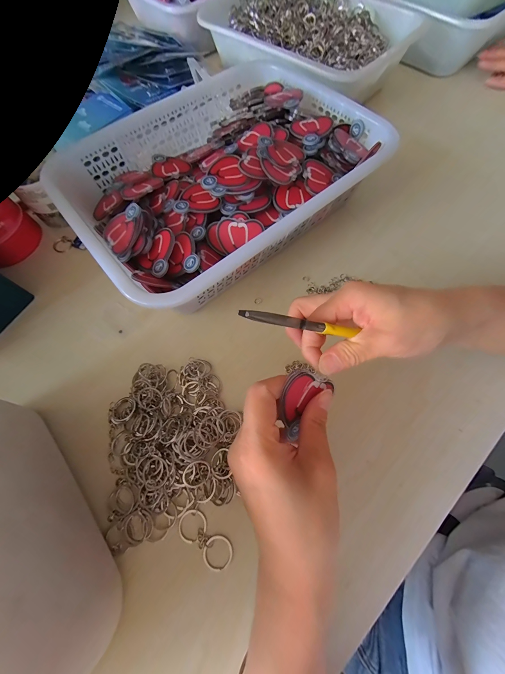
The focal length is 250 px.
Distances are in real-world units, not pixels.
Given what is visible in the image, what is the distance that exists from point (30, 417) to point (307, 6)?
725 millimetres

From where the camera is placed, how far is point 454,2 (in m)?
0.42

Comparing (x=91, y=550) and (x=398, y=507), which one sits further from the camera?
(x=398, y=507)

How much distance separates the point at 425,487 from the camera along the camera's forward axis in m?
0.23

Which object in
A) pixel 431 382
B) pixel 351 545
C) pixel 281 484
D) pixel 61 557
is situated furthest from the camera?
pixel 431 382

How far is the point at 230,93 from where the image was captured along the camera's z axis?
14.19 inches

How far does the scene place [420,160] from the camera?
0.43m

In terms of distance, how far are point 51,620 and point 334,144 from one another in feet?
1.50

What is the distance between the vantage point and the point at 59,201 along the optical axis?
263 mm

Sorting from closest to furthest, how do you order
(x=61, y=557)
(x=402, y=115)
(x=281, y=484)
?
(x=281, y=484), (x=61, y=557), (x=402, y=115)

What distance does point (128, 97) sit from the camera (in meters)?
0.41

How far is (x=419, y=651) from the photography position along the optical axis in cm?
26.9

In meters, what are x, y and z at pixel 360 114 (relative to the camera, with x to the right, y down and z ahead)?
(0.131, -0.270, 0.304)

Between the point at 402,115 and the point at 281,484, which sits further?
the point at 402,115

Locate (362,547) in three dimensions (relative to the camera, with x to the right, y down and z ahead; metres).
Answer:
(0.092, 0.176, 0.209)

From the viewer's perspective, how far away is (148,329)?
0.30m

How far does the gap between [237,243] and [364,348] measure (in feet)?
0.60

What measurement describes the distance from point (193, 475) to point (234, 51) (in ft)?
2.06

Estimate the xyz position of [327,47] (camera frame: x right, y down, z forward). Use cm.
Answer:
(12.3, -47.4, 41.0)

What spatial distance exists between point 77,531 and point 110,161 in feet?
1.31

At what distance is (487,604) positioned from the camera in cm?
18.3

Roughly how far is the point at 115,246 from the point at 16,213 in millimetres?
181

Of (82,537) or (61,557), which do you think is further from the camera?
(82,537)
